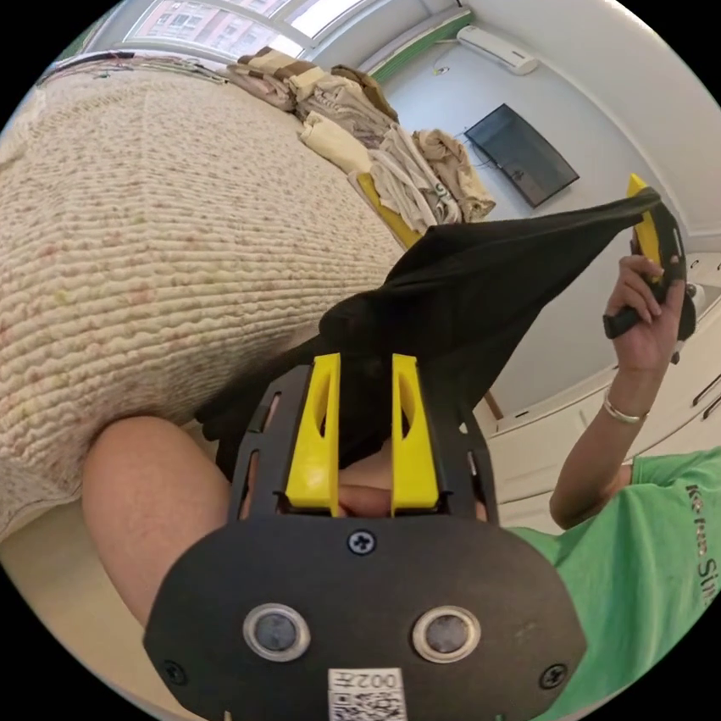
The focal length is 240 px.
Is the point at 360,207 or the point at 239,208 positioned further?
the point at 360,207

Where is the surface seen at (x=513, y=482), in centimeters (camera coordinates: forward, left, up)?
(82.5, -64.6, -52.8)

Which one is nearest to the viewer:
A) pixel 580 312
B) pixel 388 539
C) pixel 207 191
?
pixel 388 539

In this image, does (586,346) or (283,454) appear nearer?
(283,454)

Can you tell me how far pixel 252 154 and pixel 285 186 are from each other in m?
0.103

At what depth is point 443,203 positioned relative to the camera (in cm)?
48.1

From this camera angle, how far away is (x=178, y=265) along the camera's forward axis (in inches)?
5.87

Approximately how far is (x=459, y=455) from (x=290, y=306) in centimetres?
23.2

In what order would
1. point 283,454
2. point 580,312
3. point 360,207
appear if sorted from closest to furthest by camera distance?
point 283,454, point 360,207, point 580,312

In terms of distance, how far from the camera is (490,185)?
165.7cm

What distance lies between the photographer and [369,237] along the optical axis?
0.428 meters

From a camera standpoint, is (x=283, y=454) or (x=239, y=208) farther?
(x=239, y=208)

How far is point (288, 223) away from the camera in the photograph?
26.6 centimetres

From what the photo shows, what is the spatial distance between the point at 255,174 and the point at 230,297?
23.0 cm

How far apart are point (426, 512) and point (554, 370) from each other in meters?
2.730

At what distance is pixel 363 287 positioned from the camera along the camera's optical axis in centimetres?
36.2

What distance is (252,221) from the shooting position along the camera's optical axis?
22.3cm

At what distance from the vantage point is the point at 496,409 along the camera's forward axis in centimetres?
250.3

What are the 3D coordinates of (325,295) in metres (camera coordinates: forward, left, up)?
(0.297, 0.044, 0.083)

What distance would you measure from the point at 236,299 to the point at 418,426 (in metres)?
0.193

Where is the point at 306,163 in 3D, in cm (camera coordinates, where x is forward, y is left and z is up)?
(42.3, 12.7, 43.9)

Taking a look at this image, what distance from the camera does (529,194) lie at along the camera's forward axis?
1463 mm

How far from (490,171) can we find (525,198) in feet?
1.378
